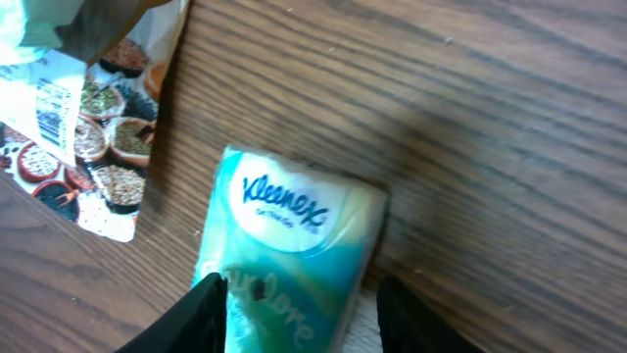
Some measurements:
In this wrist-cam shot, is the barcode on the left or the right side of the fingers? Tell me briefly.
Left, I think.
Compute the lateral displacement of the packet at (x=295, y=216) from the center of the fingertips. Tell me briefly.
4 mm to the left.
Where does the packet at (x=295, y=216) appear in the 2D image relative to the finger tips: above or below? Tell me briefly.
In the 2D image, the packet at (x=295, y=216) is above the finger tips.
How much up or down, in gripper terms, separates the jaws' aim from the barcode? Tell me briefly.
Approximately 51 mm up.
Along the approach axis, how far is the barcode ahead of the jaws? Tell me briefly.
Still 41 mm.
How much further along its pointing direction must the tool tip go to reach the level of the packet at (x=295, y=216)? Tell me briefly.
The packet at (x=295, y=216): 10 mm.
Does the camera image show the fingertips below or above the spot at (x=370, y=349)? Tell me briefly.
The fingertips appear above the spot at (x=370, y=349) in the camera image.
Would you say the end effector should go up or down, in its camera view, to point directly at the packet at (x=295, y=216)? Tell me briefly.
That's a move up.
